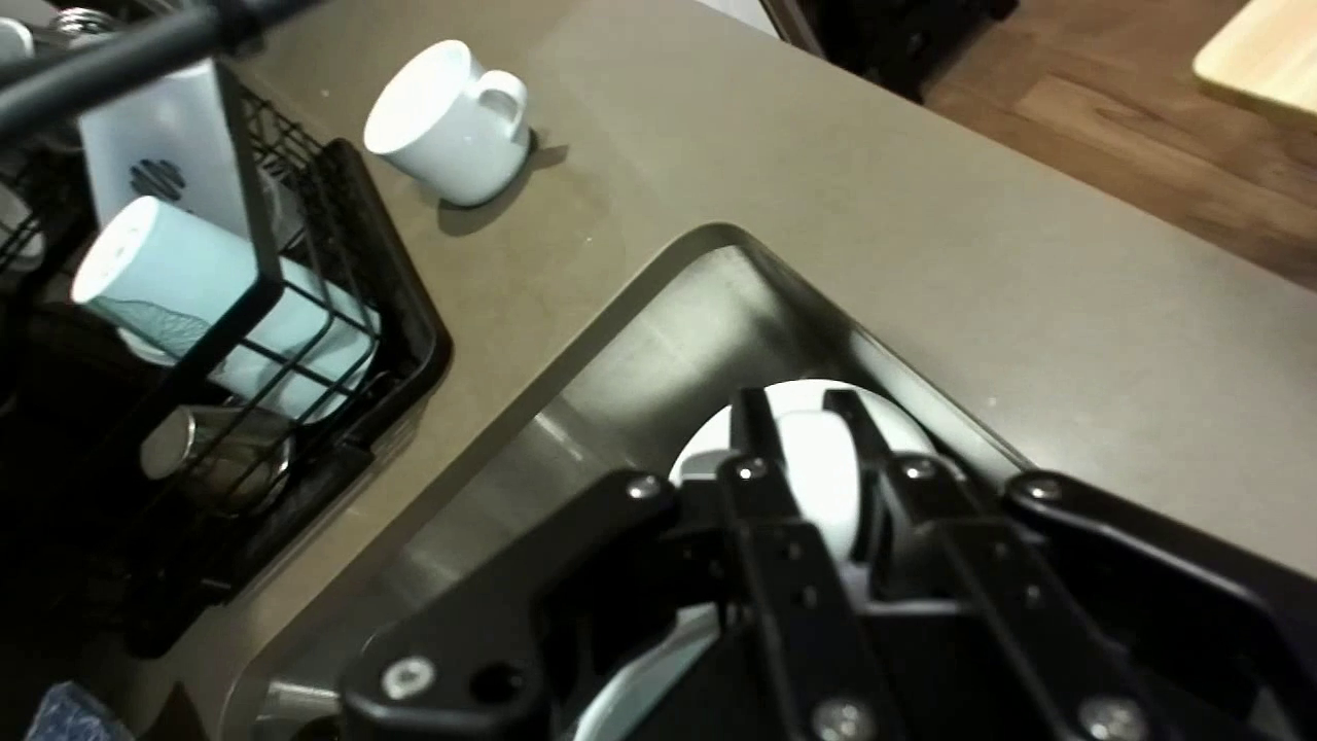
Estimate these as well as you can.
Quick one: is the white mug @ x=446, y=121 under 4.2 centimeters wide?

Nope.

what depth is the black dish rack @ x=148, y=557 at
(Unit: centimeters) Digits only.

47.1

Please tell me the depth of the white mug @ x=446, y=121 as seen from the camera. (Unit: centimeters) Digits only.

45.4

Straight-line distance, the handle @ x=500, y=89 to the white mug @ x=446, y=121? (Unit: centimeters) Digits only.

3.9

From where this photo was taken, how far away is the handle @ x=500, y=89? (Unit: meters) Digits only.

0.450

